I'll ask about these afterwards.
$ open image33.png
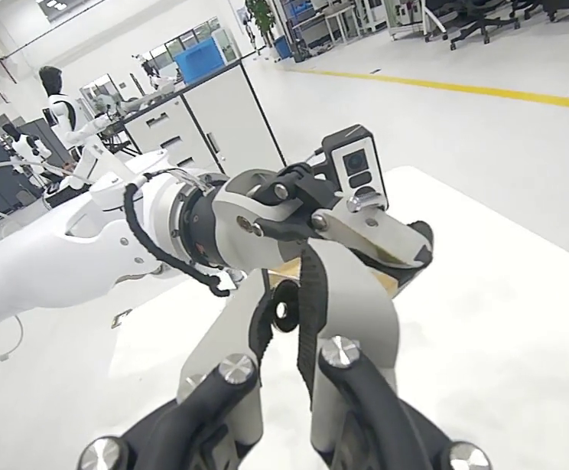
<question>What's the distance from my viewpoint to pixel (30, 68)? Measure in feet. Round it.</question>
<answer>20 feet</answer>
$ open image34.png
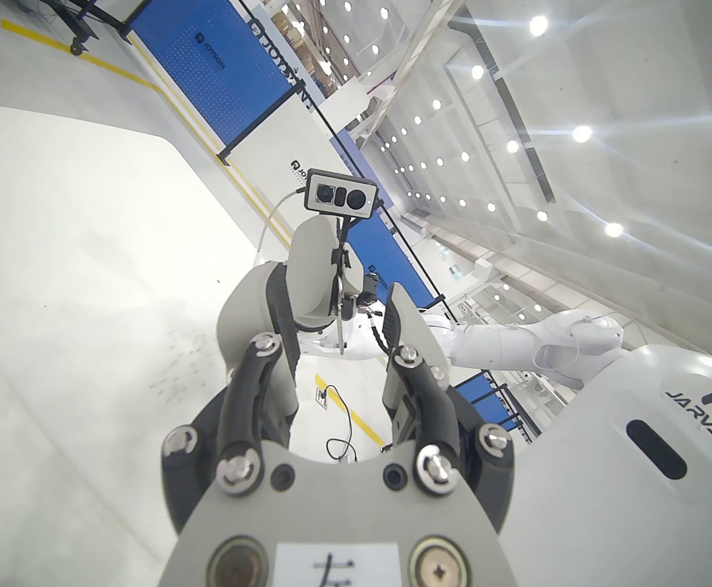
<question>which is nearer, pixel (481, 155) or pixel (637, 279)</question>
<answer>pixel (637, 279)</answer>
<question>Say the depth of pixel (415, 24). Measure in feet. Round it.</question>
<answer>16 feet</answer>
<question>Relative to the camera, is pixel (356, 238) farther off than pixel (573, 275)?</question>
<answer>no</answer>
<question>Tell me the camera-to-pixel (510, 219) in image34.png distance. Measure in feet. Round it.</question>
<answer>19 feet</answer>
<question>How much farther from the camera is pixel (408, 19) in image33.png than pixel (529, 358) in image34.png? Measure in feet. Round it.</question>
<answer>16 feet</answer>
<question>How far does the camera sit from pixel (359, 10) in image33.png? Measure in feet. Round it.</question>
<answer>21 feet</answer>
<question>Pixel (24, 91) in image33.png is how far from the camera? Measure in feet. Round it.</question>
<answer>20 feet</answer>
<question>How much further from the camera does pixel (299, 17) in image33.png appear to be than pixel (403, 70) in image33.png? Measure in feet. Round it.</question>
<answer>6 feet</answer>
